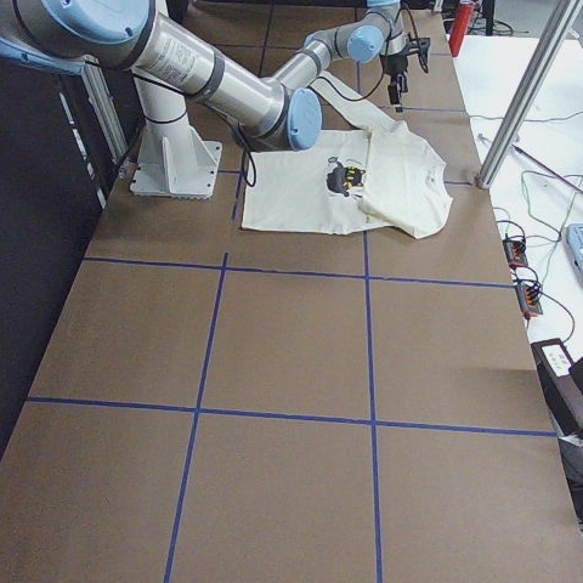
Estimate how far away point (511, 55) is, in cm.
209.7
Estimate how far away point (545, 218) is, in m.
1.51
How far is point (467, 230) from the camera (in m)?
1.34
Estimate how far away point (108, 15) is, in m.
0.56
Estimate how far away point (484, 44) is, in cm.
216.8
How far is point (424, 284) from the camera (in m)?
1.22
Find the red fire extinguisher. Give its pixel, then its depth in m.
(462, 20), 1.967 m
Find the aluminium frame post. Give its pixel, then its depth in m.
(561, 20), 1.015 m
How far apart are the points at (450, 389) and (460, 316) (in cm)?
21.1
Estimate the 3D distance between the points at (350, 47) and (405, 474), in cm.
98.7
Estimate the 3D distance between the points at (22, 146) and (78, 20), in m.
0.59
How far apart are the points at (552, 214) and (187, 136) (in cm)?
122.5
